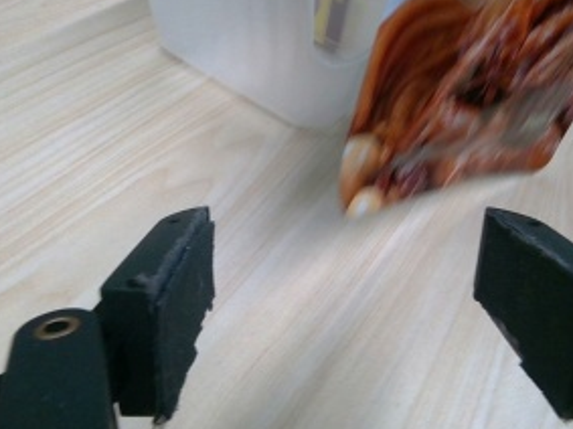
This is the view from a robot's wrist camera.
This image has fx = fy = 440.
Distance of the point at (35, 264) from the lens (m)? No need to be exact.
around 0.18 m
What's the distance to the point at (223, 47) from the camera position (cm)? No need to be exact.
around 24 cm
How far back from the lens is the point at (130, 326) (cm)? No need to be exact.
around 7 cm
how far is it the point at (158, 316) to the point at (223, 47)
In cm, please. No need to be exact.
around 20 cm
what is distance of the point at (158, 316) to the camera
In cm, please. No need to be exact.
around 7 cm
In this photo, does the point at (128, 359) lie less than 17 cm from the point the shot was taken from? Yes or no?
yes
